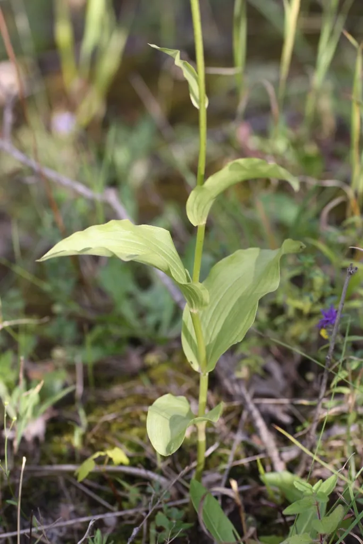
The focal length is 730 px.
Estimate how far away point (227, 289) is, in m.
0.40
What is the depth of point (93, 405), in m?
0.49
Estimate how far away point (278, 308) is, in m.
0.53
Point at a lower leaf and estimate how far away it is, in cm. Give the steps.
Position in the image: (173, 422)
Endpoints: (148, 435), (221, 402)
Apparent size = sqrt((221 - 148)^2 + (435 - 402)^2) = 80 px
Actual size ≈ 4.2 cm
Distance = focal length * actual size / apparent size = 730 * 4.2 / 80 = 38.3 cm
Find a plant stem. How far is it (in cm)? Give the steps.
Position in the image: (202, 427)
Endpoints: (199, 480), (204, 374)
Apparent size = sqrt((204 - 199)^2 + (480 - 374)^2) = 106 px
Actual size ≈ 5.8 cm
Distance = focal length * actual size / apparent size = 730 * 5.8 / 106 = 39.9 cm
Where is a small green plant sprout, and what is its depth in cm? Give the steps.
Position in the image: (108, 456)
Endpoints: (75, 472), (124, 452)
Apparent size = sqrt((124 - 75)^2 + (472 - 452)^2) = 53 px
Actual size ≈ 2.9 cm
Distance = focal length * actual size / apparent size = 730 * 2.9 / 53 = 39.9 cm
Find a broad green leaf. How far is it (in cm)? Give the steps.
Position in the image: (134, 250)
Endpoints: (75, 232), (206, 291)
Apparent size = sqrt((206 - 75)^2 + (291 - 232)^2) = 144 px
Actual size ≈ 7.1 cm
Distance = focal length * actual size / apparent size = 730 * 7.1 / 144 = 36.0 cm
